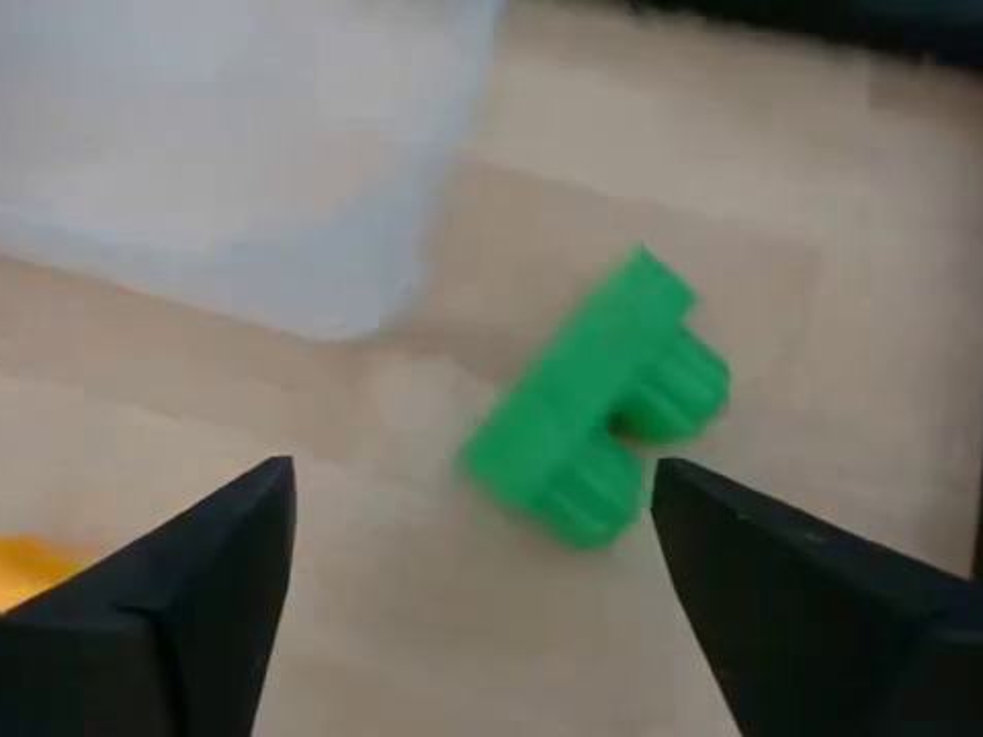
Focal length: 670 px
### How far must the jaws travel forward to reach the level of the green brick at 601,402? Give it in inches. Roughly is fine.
about 2 inches

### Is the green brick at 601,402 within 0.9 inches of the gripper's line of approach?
nope

